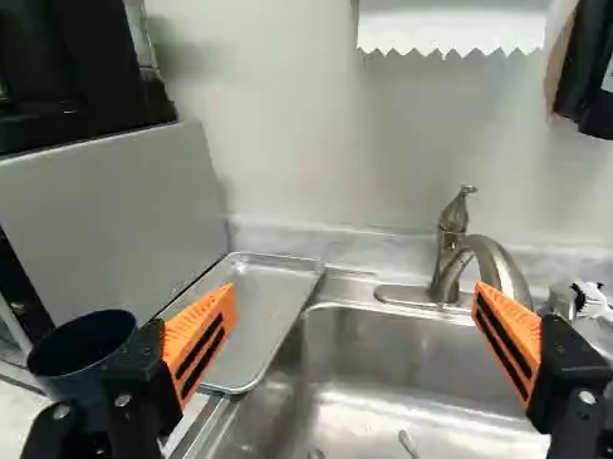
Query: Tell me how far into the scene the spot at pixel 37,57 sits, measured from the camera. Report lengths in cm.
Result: 40.7 centimeters.
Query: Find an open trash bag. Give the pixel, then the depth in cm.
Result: No open trash bag in this image.
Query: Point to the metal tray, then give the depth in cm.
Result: 268,292, 61.8 centimeters
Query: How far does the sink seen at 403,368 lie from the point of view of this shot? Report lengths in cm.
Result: 55.5 centimeters.
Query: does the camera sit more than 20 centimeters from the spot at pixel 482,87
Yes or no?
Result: Yes.
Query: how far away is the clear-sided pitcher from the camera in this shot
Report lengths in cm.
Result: Not in frame.
